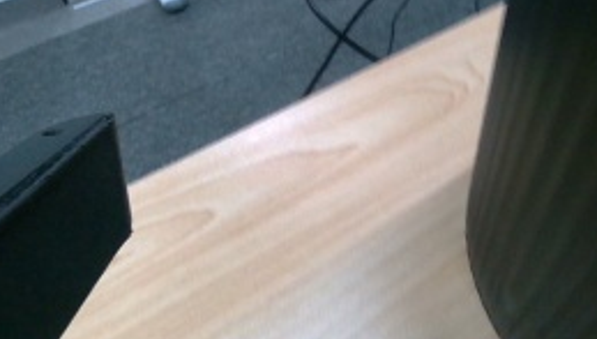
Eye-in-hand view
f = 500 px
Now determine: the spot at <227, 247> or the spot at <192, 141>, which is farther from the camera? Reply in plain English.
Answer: Between the spot at <227, 247> and the spot at <192, 141>, the object deeper in the scene is the spot at <192, 141>.
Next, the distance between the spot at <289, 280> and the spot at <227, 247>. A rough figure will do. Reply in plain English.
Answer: The actual distance between the spot at <289, 280> and the spot at <227, 247> is close to 36 millimeters.
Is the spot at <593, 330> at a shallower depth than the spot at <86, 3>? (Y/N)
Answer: Y
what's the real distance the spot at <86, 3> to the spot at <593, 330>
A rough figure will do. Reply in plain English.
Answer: The direct distance between the spot at <86, 3> and the spot at <593, 330> works out to 1563 millimeters.
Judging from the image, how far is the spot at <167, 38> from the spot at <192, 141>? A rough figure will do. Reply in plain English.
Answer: The spot at <192, 141> lies at a distance from the spot at <167, 38> of about 377 millimeters.
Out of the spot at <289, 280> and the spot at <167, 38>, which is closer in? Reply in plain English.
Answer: From the camera's viewpoint, the closer of the spot at <289, 280> and the spot at <167, 38> is the spot at <289, 280>.
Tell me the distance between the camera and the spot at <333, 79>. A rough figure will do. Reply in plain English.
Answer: From the lens, the spot at <333, 79> is about 1179 millimeters away.
